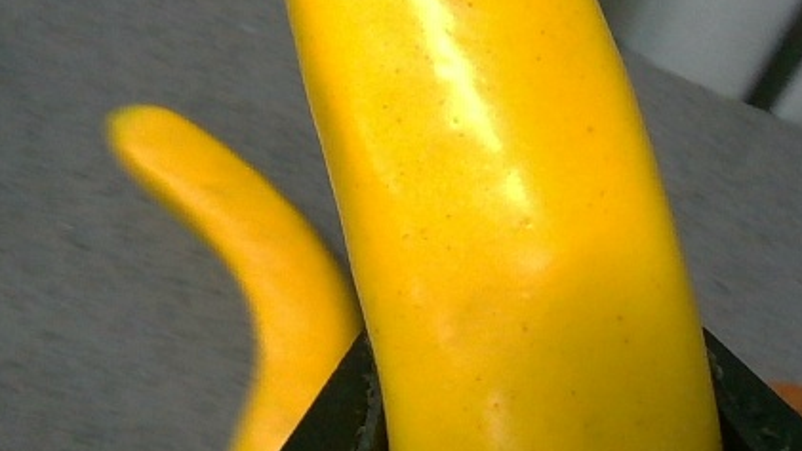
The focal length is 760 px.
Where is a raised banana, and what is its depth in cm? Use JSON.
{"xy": [481, 198], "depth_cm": 7.2}
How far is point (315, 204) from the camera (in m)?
0.348
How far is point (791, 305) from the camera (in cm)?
34.4
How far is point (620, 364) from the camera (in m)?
0.070
